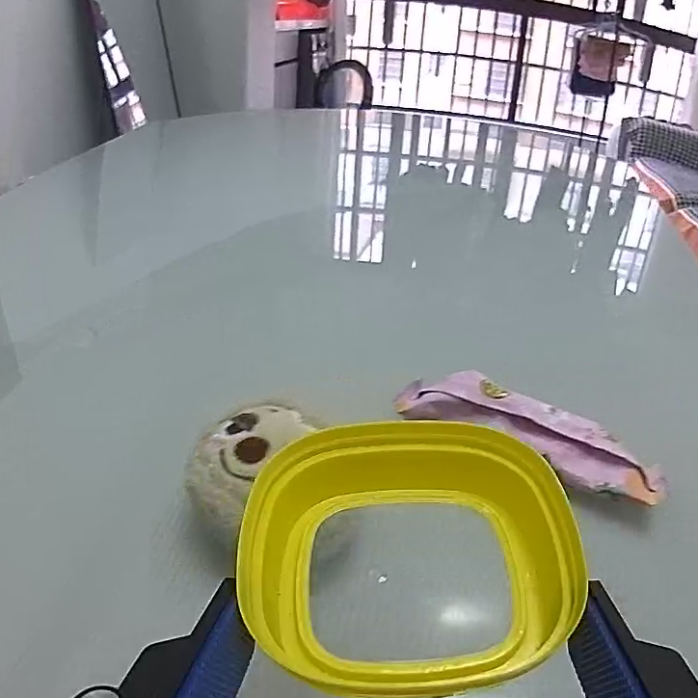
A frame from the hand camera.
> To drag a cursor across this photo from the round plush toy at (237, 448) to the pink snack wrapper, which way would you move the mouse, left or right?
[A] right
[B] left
A
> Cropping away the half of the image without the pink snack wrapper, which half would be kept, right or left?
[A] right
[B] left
A
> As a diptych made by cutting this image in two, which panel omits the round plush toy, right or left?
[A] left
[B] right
B
